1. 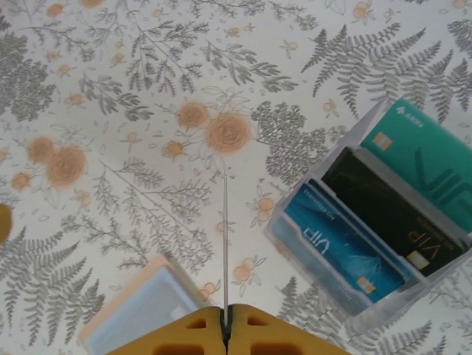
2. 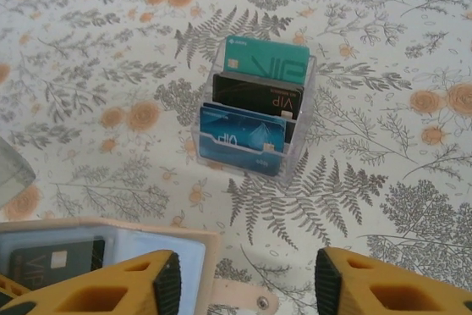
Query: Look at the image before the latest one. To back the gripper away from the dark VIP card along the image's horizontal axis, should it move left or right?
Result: Left
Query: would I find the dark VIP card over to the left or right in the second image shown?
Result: Left
